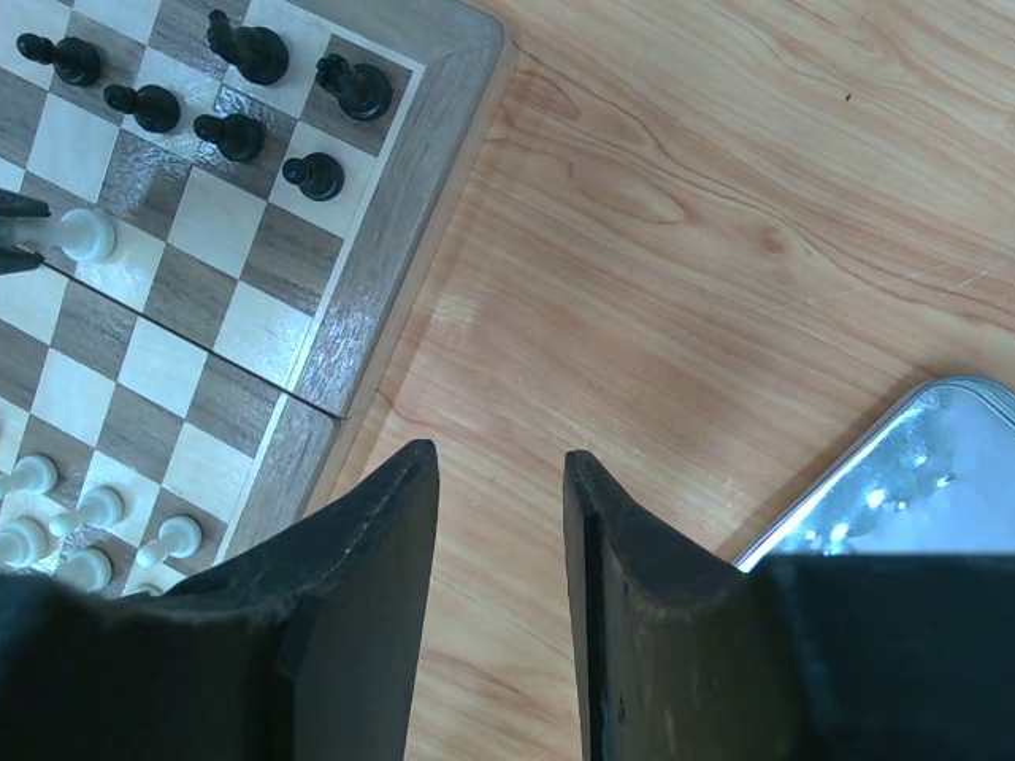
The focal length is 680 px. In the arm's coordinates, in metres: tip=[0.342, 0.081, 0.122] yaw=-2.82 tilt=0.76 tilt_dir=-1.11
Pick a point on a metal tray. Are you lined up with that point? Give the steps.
Metal tray: pixel (968, 479)
Where the gripper would land if lowered vertically: (550, 387)
Error right in the picture ≈ 0.145 m
Error up in the picture ≈ -0.029 m
Picture right, in the arm's axes = (cos(yaw), sin(yaw)) = (cos(-2.82), sin(-2.82)) = (-0.949, -0.316)
Picture up, in the arm's axes = (-sin(yaw), cos(yaw)) = (0.316, -0.949)
Move = error right * picture right + error up * picture up = 0.145 * (-0.949, -0.316) + (-0.029) * (0.316, -0.949) = (-0.147, -0.018) m
Goal = tip + move = (0.342, 0.081) + (-0.147, -0.018) = (0.195, 0.063) m
Distance to move = sqrt((-0.147)^2 + (-0.018)^2) = 0.148 m
Lined up (within 0.02 m)? 0.148 >= 0.02, so no
